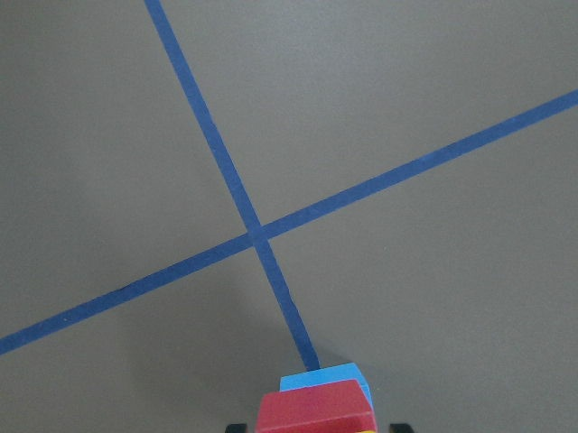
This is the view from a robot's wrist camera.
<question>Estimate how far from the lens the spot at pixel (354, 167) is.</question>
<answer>~28.5 centimetres</answer>
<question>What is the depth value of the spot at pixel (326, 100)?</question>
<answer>~28.9 centimetres</answer>
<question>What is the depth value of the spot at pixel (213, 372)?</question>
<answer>~27.3 centimetres</answer>
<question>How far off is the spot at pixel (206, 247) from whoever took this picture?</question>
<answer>~28.0 centimetres</answer>
